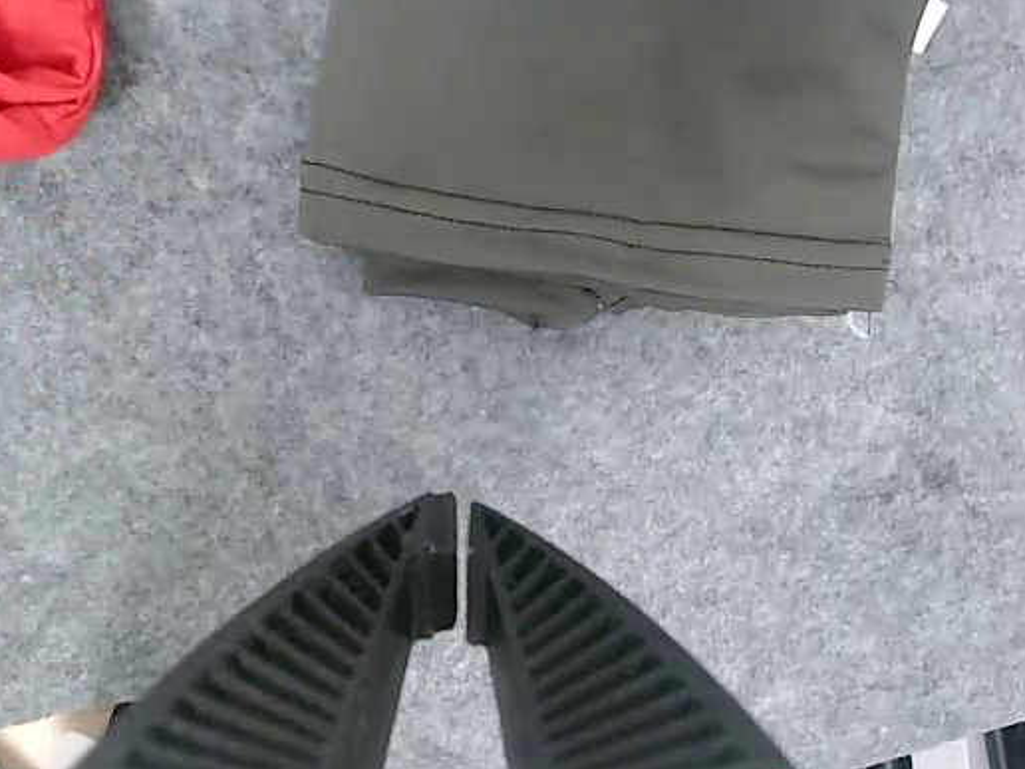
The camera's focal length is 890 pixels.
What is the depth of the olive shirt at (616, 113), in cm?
22.8
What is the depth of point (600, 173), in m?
0.236
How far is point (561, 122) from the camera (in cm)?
23.4
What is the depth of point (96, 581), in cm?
25.8
